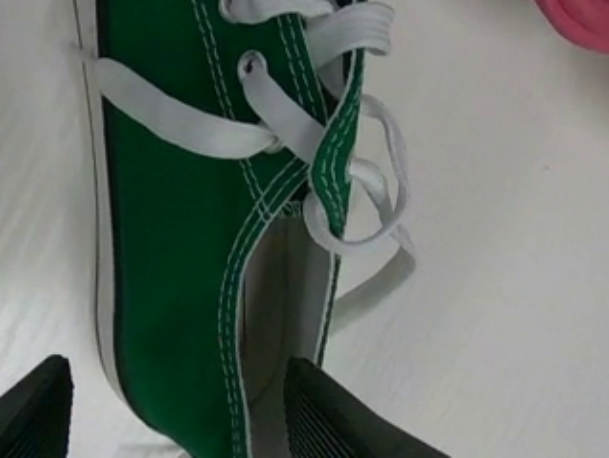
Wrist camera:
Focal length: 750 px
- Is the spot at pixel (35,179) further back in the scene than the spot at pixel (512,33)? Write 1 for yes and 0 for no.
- 0
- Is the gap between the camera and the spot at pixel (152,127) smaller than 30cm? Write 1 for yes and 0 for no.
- 1
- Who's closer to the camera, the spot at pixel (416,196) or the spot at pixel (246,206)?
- the spot at pixel (246,206)
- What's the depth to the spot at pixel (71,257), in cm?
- approximately 24.2cm
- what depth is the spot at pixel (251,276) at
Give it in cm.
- approximately 22.6cm
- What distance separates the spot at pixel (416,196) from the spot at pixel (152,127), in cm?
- approximately 12.7cm
